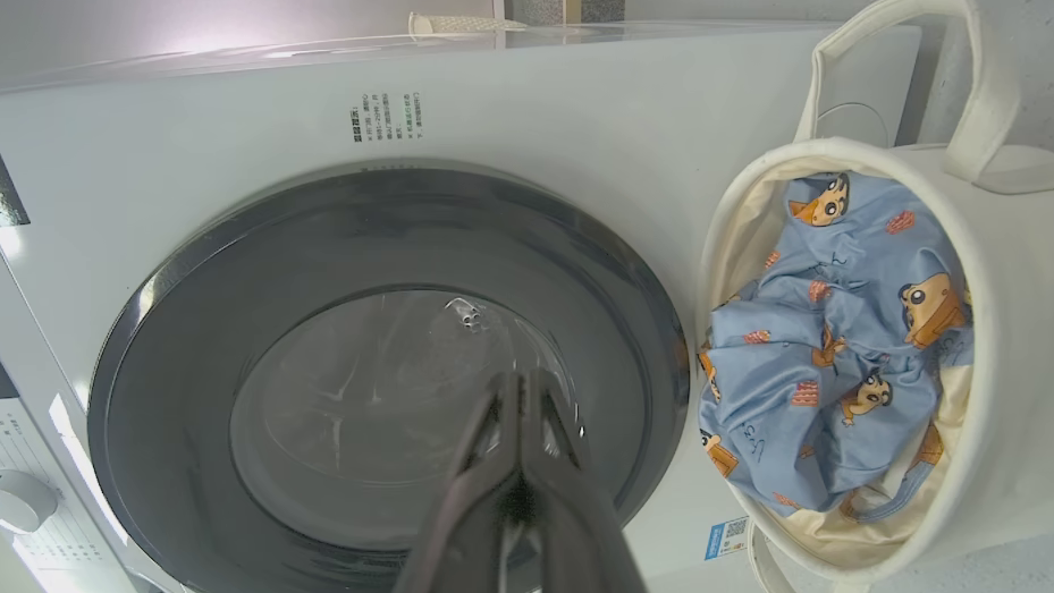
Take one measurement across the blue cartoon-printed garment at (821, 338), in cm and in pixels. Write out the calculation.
Real size ≈ 16.5 cm
Edge pixels: (740, 290), (936, 405)
Size in pixels = √((936 − 740)² + (405 − 290)²) = 227 px
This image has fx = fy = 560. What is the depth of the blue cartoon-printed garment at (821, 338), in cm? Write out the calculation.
Depth = focal length × real size ÷ size in pixels = 560 × 16.5 ÷ 227 = 40.7 cm
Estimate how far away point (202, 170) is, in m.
0.361
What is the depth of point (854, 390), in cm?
39.6
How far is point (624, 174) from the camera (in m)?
0.440
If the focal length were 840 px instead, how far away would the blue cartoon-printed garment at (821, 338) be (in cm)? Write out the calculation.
Depth = focal length × real size ÷ size in pixels = 840 × 16.5 ÷ 227 = 61.1 cm
